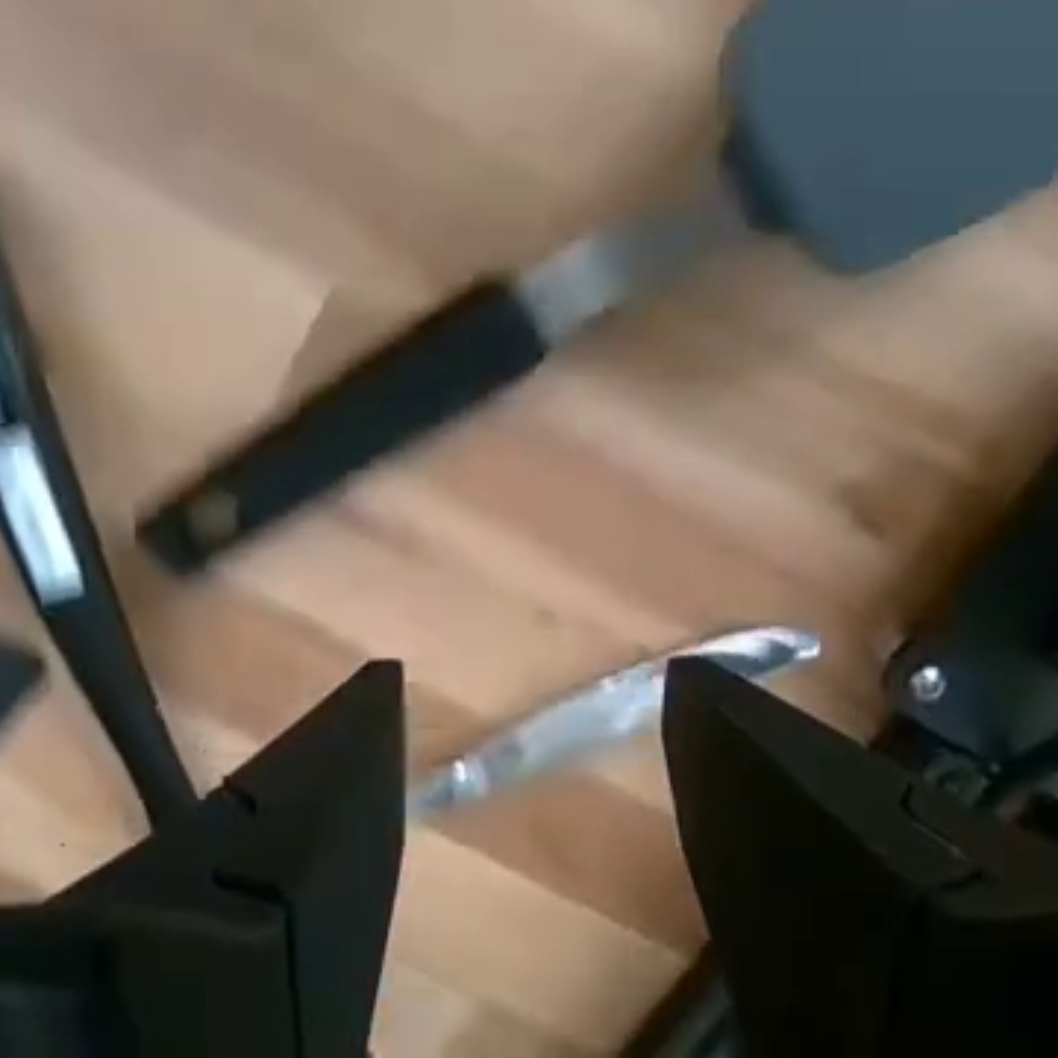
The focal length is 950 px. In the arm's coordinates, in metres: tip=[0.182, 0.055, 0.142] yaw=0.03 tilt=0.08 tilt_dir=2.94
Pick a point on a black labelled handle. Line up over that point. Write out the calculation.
Black labelled handle: at (471, 351)
Going straight down, the gripper lands at: (544, 413)
Gap right in the picture ≈ -0.019 m
Gap up in the picture ≈ 0.017 m
Picture right, in the arm's axes = (cos(yaw), sin(yaw)) = (cos(0.03), sin(0.03)) = (1.000, 0.030)
Picture up, in the arm's axes = (-sin(yaw), cos(yaw)) = (-0.030, 1.000)
Move = gap right · picture right + gap up · picture up = -0.019 · (1.000, 0.030) + 0.017 · (-0.030, 1.000) = (-0.020, 0.016) m
Goal = tip + move = (0.182, 0.055) + (-0.020, 0.016) = (0.162, 0.071) m
Distance to move = √((-0.020)² + 0.016²) = 0.026 m
Lined up to begin with (within 0.02 m)? 0.026 ≥ 0.02, so no
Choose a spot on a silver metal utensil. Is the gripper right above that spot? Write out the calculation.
Silver metal utensil: at (606, 715)
Going straight down, the gripper lands at: (544, 413)
Gap right in the picture ≈ 0.020 m
Gap up in the picture ≈ -0.088 m
Picture right, in the arm's axes = (cos(yaw), sin(yaw)) = (cos(0.03), sin(0.03)) = (1.000, 0.030)
Picture up, in the arm's axes = (-sin(yaw), cos(yaw)) = (-0.030, 1.000)
Move = gap right · picture right + gap up · picture up = 0.020 · (1.000, 0.030) + (-0.088) · (-0.030, 1.000) = (0.023, -0.087) m
Goal = tip + move = (0.182, 0.055) + (0.023, -0.087) = (0.205, -0.032) m
Distance to move = √(0.023² + (-0.087)²) = 0.090 m
Lined up (within 0.02 m)? 0.090 ≥ 0.02, so no
